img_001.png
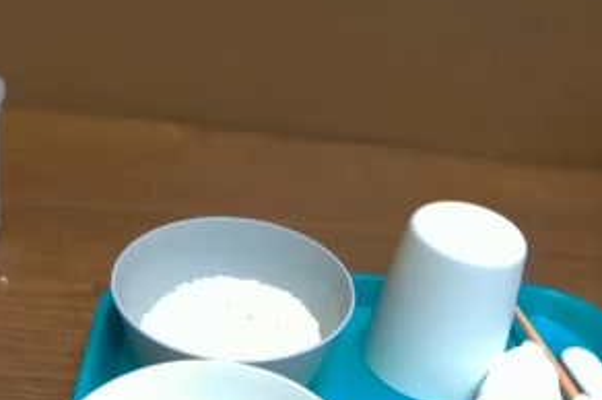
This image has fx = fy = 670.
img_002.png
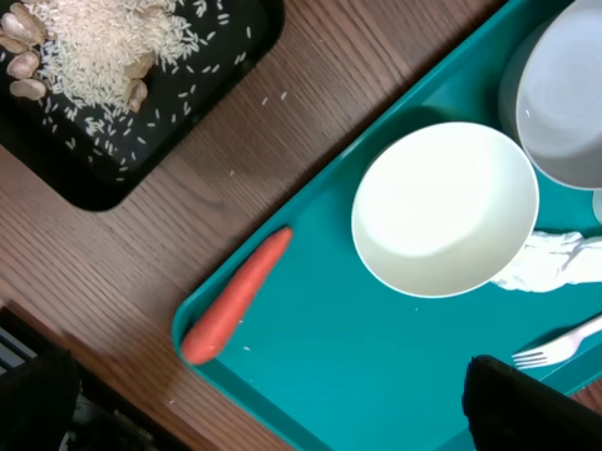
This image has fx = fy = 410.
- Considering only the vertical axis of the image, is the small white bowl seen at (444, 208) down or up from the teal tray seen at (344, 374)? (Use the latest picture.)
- up
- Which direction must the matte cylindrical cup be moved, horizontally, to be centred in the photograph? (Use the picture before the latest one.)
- left
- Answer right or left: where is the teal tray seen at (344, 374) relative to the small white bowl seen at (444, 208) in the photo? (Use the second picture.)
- left
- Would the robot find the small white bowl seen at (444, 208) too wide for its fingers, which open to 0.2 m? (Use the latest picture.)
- no
